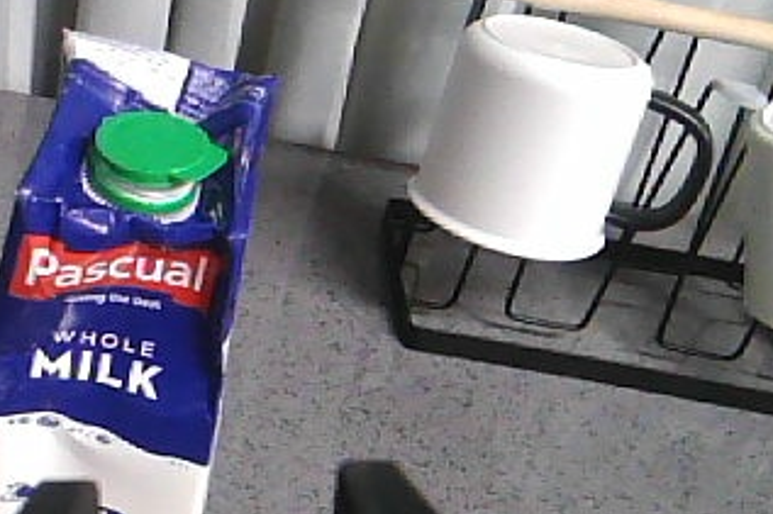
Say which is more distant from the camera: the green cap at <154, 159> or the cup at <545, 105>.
the cup
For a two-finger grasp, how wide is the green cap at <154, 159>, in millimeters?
30 mm
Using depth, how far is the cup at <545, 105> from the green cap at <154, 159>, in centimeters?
25.8 cm
